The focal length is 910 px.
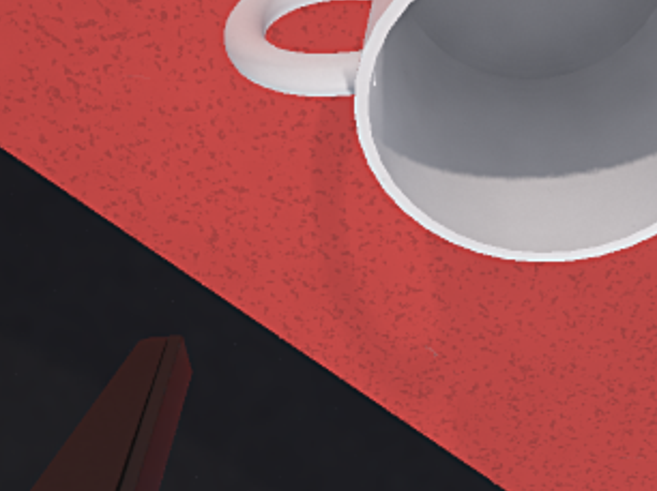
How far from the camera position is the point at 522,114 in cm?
26.6

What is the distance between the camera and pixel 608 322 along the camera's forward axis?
1.155 feet

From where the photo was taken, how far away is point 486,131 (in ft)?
0.84

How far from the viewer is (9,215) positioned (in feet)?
2.52

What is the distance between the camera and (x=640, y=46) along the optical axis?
0.26 metres

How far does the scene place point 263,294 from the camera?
0.36 meters

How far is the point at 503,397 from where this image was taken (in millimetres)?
389
